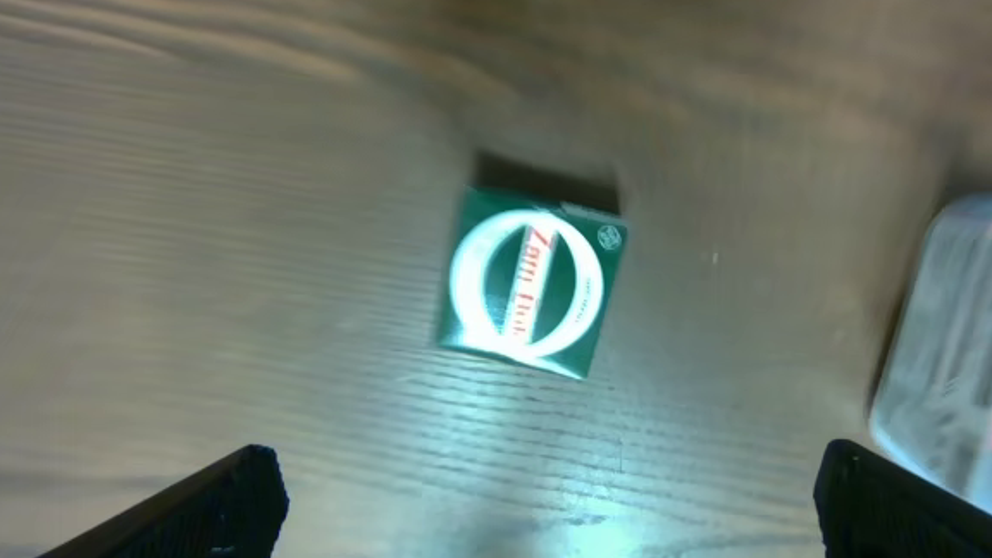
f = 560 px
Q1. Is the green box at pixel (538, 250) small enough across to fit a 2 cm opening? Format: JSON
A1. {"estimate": false}

